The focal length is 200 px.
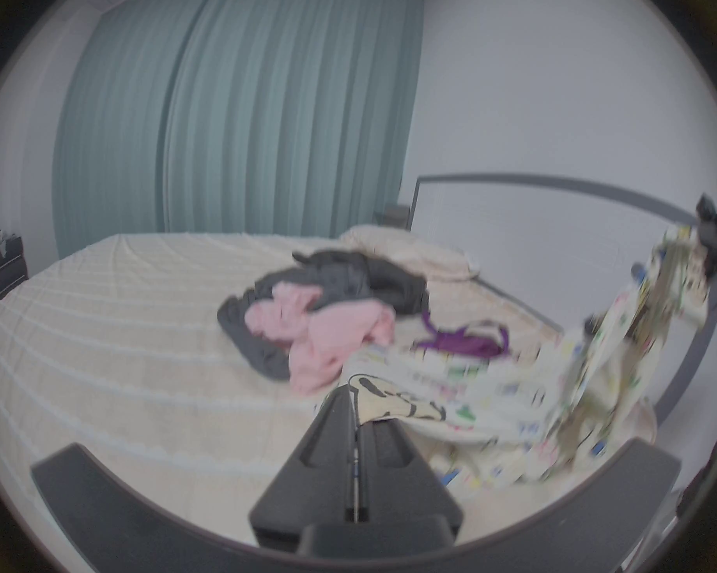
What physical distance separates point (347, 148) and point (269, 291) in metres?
1.339

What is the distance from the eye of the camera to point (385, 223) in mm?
1499

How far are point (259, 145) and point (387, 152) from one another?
0.937 m

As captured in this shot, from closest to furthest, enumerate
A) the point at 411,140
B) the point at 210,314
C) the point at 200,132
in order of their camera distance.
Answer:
the point at 210,314 < the point at 200,132 < the point at 411,140

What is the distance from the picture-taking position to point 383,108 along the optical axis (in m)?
1.202

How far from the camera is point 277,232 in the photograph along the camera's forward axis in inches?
53.75

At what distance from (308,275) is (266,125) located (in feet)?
4.380

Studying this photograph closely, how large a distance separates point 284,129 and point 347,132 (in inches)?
17.30

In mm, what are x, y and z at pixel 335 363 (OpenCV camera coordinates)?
(-31, 103, 261)

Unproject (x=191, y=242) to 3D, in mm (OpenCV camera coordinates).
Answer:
(-774, -206, 758)

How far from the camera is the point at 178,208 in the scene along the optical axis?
3.493 ft

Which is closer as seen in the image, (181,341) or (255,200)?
(181,341)

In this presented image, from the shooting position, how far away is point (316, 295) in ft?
1.088

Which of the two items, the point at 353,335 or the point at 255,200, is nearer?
the point at 353,335

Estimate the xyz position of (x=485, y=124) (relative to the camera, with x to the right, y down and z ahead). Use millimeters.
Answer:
(586, -742, 675)

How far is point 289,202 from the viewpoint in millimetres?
1300

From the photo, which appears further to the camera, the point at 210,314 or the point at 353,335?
the point at 210,314

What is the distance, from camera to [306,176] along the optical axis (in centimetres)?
125.0

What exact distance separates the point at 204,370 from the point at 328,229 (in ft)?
4.434

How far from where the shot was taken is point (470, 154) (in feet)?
2.601

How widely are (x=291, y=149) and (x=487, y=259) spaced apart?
133.4cm

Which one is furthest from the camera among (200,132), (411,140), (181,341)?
(411,140)

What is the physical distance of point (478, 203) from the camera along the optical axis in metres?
0.761
